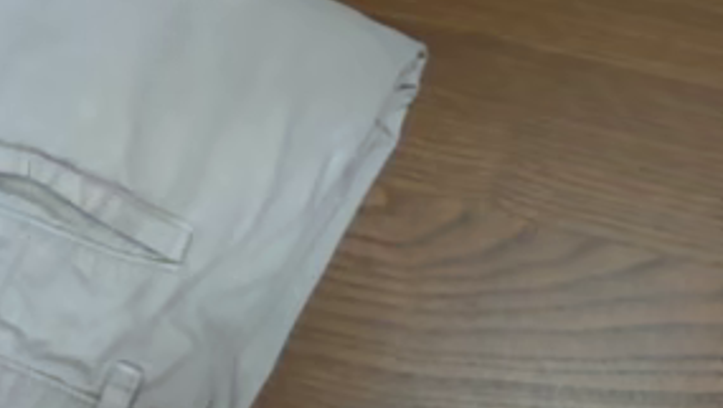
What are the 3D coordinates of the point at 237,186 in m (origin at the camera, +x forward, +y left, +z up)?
(0.334, 0.049, 0.007)

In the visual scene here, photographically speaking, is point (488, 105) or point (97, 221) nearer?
point (97, 221)

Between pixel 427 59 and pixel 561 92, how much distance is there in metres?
0.077

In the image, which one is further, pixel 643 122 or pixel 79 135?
pixel 643 122

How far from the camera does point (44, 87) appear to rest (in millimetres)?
356

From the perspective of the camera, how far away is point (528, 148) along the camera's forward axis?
0.393 metres

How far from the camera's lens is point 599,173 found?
1.278 ft

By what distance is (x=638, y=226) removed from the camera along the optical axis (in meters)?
0.382

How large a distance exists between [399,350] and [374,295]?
0.028 m

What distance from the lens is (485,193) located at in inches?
15.23

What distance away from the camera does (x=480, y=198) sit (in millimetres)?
386

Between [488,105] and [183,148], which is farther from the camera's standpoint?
[488,105]

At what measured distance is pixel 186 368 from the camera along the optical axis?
324mm

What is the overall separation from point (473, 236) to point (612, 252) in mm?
65

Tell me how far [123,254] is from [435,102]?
0.531ft

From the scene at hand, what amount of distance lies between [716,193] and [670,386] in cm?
9.6

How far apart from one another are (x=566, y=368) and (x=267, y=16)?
20.1 cm

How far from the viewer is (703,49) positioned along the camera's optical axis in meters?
0.408

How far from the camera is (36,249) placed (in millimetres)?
342

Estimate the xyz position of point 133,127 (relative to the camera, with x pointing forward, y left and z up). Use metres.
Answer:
(0.347, 0.094, 0.031)

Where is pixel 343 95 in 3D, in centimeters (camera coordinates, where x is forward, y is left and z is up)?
(33.8, 0.7, 4.4)
